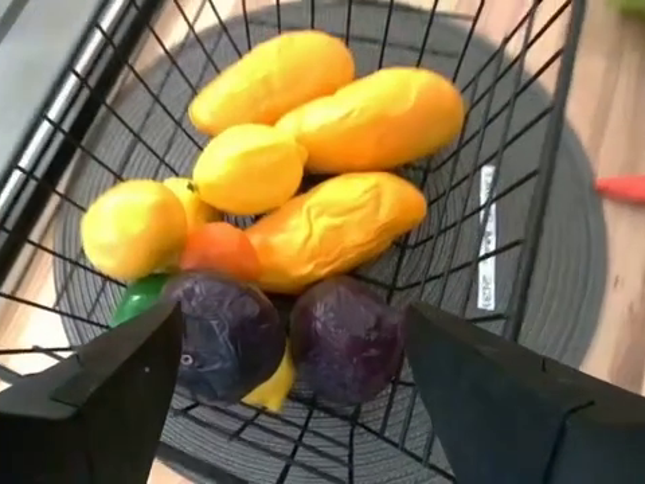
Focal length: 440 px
The width of the aubergine located at (x=344, y=323) is 60 mm.
The lemon located at (x=132, y=222) measures 58 mm across.
The 3D distance between the basket located at (x=112, y=133) and the lemon located at (x=132, y=222) comes to 161 mm.
Of the basket and the lemon located at (x=132, y=222), the one with the larger depth is the basket.
